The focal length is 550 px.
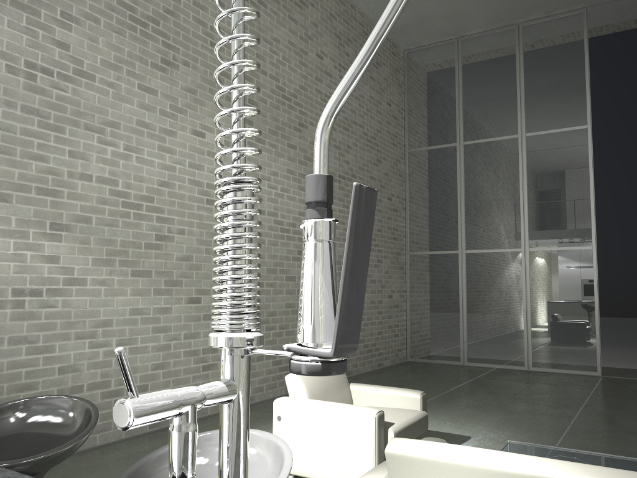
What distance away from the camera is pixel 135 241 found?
5062 mm

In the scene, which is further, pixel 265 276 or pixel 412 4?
pixel 412 4

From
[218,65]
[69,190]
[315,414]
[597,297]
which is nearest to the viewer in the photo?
[315,414]

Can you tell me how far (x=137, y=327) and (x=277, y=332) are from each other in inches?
85.9

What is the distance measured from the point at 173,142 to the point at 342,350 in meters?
5.50

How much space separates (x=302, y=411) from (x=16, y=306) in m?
2.26

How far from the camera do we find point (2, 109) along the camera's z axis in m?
4.07

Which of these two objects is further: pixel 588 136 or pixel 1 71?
pixel 588 136

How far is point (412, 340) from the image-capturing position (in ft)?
33.6

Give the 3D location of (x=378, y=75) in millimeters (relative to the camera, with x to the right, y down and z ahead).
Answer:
(1062, -2889, 9760)

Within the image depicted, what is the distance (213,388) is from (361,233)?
0.13 m

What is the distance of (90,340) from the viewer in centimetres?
462

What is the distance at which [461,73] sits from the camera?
1016cm

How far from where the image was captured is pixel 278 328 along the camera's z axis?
6.90 m

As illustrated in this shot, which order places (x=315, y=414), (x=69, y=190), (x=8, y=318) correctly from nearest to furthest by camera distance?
1. (x=315, y=414)
2. (x=8, y=318)
3. (x=69, y=190)

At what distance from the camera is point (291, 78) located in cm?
738

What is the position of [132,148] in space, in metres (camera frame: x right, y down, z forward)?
(-1.71, -0.83, 5.08)

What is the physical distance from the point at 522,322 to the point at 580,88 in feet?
13.0

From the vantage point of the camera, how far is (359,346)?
870cm

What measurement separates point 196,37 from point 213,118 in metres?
0.86

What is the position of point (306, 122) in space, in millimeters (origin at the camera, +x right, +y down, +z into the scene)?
(-168, -1618, 7653)

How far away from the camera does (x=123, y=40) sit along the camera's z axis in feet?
16.5
